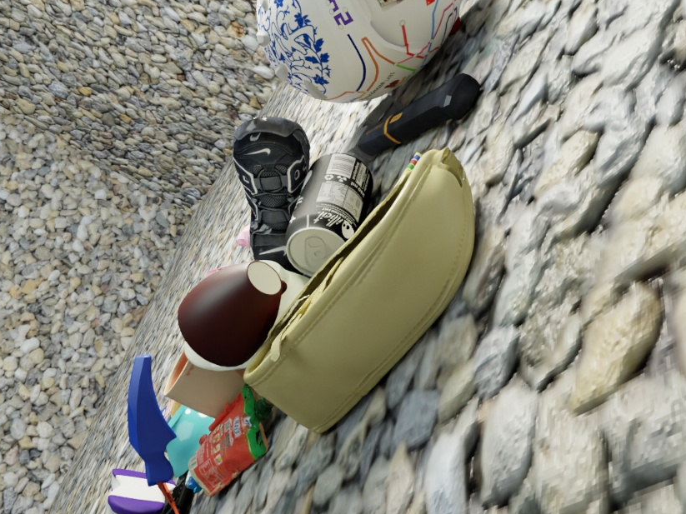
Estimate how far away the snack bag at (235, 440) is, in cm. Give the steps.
Edge pixels: (269, 403), (197, 485)
Physical size ≈ 11.9 cm
Size in the image = √((269 - 197)² + (485 - 403)²) = 109 px
Focal length ≈ 760 px
Depth = focal length × physical size / size in the image = 760 × 11.9 / 109 = 83.0 cm
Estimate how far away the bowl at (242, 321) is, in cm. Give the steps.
Edge pixels: (270, 260), (197, 362)
Physical size ≈ 13.6 cm
Size in the image = √((270 - 197)² + (362 - 260)²) = 125 px
Depth = focal length × physical size / size in the image = 760 × 13.6 / 125 = 82.7 cm
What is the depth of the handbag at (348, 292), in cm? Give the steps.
Edge pixels: (469, 184), (278, 409)
Physical size ≈ 24.8 cm
Size in the image = √((469 - 278)² + (409 - 184)²) = 295 px
Depth = focal length × physical size / size in the image = 760 × 24.8 / 295 = 63.9 cm
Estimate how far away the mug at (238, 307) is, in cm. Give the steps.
Edge pixels: (269, 265), (195, 353)
Physical size ≈ 10.9 cm
Size in the image = √((269 - 195)² + (353 - 265)²) = 115 px
Depth = focal length × physical size / size in the image = 760 × 10.9 / 115 = 72.0 cm
